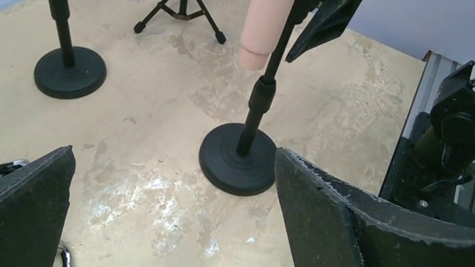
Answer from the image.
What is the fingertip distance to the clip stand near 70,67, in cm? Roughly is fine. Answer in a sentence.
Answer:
The clip stand near 70,67 sits 44 centimeters from the gripper's fingertips.
